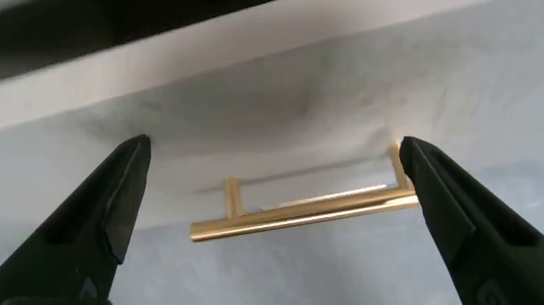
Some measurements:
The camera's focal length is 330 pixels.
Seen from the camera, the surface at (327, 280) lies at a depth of 56.7 centimetres.
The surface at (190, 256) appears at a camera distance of 61.5 centimetres.
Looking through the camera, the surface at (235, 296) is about 58.6 centimetres away.
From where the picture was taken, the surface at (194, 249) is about 61.7 centimetres away.
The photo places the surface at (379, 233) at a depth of 55.9 centimetres.
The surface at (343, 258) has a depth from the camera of 56.5 centimetres.
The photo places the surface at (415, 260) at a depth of 54.7 centimetres.
